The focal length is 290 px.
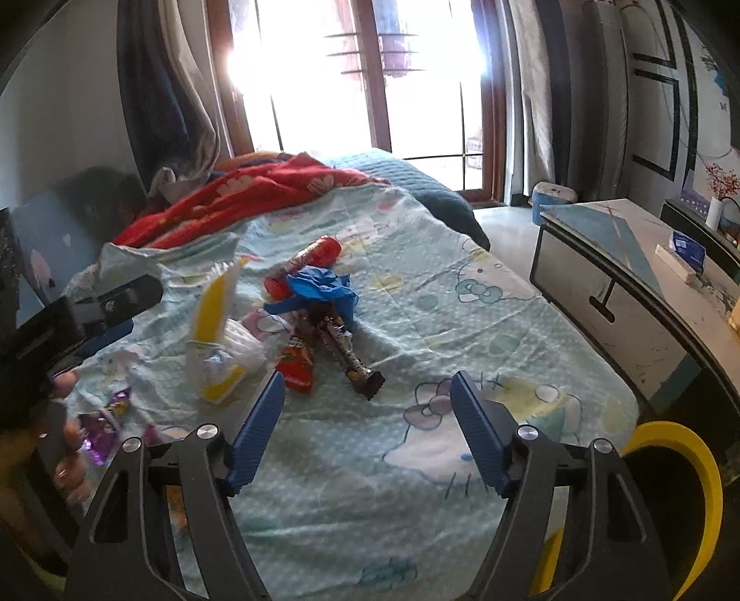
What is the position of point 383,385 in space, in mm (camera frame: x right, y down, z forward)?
(11, 57, 192)

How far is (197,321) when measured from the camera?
185 millimetres

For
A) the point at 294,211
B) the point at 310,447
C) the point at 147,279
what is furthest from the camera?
the point at 294,211

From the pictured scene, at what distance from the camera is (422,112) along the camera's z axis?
1.449 m

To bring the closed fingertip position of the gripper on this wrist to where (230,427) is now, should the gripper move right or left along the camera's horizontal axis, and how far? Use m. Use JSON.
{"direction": "left", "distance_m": 0.045}

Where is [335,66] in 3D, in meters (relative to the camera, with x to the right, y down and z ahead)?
(-0.182, -1.332, 1.172)

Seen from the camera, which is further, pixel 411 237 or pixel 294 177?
pixel 294 177

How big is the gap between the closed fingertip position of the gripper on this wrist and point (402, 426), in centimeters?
5.9

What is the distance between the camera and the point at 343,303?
0.721ft

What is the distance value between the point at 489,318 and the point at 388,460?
14.6 cm

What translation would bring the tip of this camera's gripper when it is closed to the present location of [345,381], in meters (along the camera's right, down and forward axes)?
(-0.017, 0.019, 0.070)

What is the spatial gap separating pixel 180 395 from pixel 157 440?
0.061 metres

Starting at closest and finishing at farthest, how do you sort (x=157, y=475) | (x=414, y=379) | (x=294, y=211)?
(x=157, y=475), (x=414, y=379), (x=294, y=211)

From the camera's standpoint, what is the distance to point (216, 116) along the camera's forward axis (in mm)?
1039

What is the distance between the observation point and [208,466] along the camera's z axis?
0.191 ft

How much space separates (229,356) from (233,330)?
1.16 inches

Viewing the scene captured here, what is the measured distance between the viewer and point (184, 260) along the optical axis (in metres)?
0.390

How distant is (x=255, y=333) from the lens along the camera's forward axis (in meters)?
0.239

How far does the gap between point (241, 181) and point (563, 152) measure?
1.929m

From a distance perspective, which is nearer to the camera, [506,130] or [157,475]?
[157,475]

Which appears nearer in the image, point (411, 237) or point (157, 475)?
point (157, 475)

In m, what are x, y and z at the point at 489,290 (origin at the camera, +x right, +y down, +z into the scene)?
(0.117, -0.013, 0.255)

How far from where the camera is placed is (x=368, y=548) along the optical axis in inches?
4.19

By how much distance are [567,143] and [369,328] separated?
2.071 meters

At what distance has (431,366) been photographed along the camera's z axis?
194mm

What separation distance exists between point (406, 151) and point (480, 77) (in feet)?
2.498

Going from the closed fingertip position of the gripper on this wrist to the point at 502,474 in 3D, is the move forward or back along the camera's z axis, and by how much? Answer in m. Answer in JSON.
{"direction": "back", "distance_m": 0.067}
